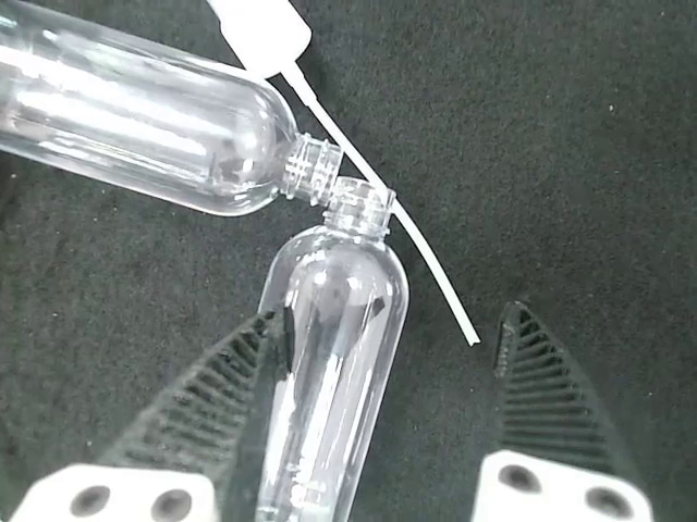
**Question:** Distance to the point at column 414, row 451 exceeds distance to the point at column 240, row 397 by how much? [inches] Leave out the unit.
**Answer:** 2.8

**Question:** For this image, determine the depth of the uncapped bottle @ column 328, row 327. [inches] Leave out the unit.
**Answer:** 5.0

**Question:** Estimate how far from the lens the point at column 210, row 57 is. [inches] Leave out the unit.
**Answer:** 6.7

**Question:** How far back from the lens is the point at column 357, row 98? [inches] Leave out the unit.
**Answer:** 6.8

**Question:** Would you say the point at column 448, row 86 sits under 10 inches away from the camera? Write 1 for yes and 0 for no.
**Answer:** 1

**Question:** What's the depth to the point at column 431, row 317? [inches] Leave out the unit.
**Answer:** 6.8

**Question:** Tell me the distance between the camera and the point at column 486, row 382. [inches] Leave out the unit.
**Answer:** 6.8

